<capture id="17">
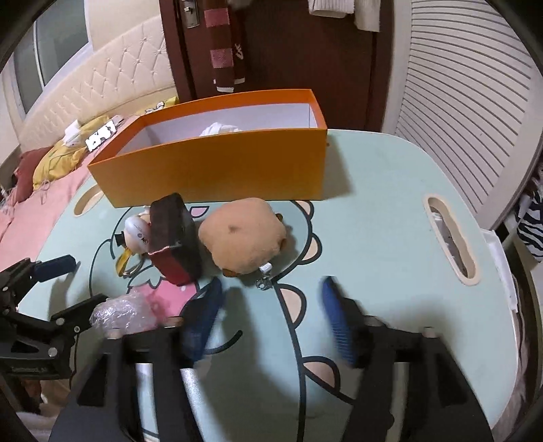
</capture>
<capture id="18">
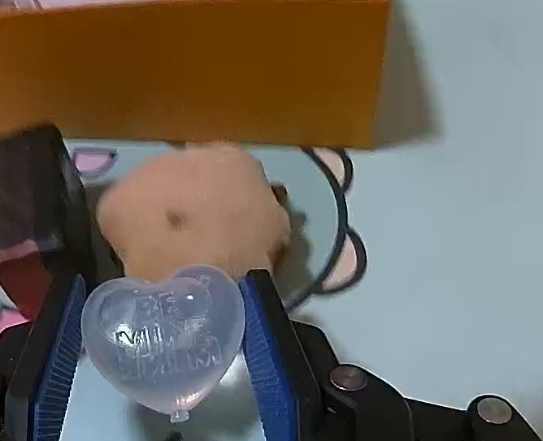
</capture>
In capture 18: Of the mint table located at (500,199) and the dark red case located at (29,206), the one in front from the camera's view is the dark red case.
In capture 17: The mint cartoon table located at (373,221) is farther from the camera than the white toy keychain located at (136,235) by 2.7 cm.
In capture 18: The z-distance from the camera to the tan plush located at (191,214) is 13.8 cm.
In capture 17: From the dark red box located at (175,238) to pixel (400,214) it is 17.9 cm.
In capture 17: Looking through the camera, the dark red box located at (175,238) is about 11.6 cm away.
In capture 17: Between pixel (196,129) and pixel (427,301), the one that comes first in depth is pixel (427,301).
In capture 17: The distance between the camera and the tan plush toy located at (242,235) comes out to 12.2 cm.
